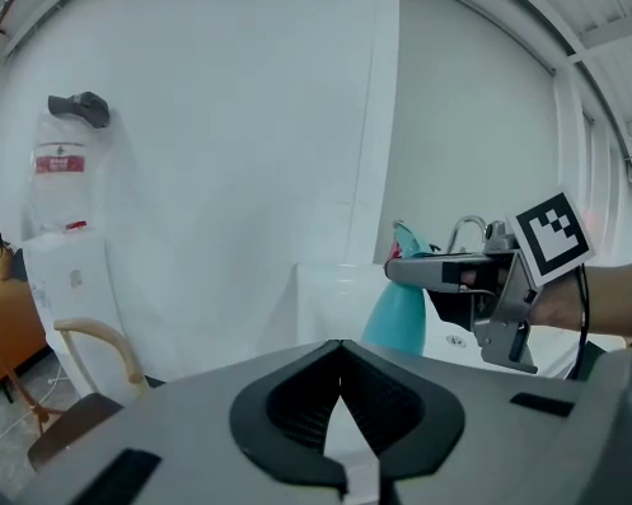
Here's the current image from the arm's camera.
what is distance of the point at (477, 206) to the camera
(Unit: cm) Answer: 73.9 centimetres or so.
What's the distance from my viewpoint to the point at (434, 215)? (Unit: cm) Answer: Roughly 74.5 centimetres.
What is the distance between the point at (413, 153) and the point at (204, 256), measured point to point? (Unit: cm) Answer: Looks like 89.1 centimetres.
which is nearer, the point at (249, 79) or the point at (413, 153) Answer: It looks like the point at (249, 79) is nearer.
How far is the point at (249, 79) located from the point at (509, 160)? (Unit: cm) Answer: Estimated: 129.7 centimetres.
Please report the distance between the lens and the point at (509, 160). (Unit: cm) Answer: 68.0 centimetres from the camera.
camera to the point at (204, 256) distance pls
(Unit: cm) Answer: 60.1 centimetres from the camera.
